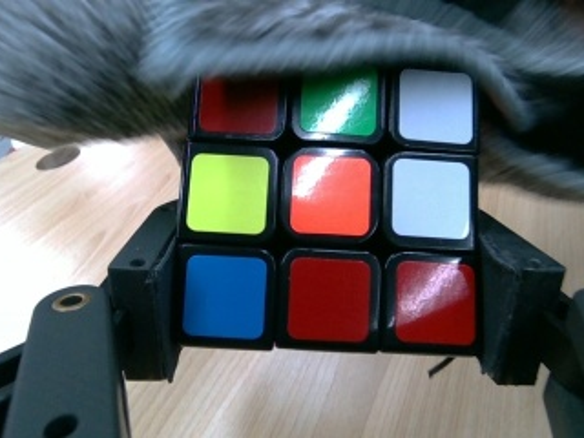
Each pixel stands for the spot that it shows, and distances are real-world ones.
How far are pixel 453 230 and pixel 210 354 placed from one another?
165 mm

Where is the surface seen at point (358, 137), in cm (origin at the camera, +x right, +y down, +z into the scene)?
(1.4, -1.7, 8.3)

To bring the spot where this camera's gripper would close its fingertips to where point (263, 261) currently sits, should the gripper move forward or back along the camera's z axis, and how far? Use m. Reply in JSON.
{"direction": "back", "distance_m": 0.033}

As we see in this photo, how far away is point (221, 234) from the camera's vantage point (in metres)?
0.08

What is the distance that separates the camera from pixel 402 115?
0.08 meters

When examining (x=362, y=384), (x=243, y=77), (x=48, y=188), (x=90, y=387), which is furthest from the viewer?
(x=48, y=188)

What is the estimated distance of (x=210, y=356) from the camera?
8.21 inches

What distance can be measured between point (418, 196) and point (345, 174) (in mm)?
15

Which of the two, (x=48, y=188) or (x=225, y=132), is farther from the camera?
(x=48, y=188)

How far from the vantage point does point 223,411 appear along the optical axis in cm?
18.4

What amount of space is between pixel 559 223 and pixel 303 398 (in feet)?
0.64

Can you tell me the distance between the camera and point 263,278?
0.263 ft

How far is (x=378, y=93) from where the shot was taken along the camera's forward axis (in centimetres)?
8.2

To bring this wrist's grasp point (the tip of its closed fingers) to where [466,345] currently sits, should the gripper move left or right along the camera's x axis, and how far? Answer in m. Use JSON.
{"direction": "right", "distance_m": 0.031}

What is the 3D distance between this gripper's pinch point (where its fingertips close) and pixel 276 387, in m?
0.11

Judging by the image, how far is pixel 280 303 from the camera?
80 millimetres

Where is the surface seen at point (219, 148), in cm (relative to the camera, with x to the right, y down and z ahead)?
(-1.5, -1.5, 8.1)

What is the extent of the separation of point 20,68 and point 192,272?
62 millimetres

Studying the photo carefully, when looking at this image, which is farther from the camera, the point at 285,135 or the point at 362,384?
the point at 362,384

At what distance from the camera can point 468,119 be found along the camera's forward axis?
8.3cm

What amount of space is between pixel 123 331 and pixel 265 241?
0.03m

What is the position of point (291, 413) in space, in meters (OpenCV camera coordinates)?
(-0.001, 0.089, 0.181)

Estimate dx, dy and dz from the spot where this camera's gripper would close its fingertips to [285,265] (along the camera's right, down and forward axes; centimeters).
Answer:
(-0.5, 0.2, -3.3)

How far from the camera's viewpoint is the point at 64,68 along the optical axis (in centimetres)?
8.9

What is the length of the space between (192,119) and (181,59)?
1.9 cm

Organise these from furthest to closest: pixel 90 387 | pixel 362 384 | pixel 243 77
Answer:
pixel 362 384 > pixel 243 77 > pixel 90 387

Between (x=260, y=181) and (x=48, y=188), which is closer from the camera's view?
(x=260, y=181)
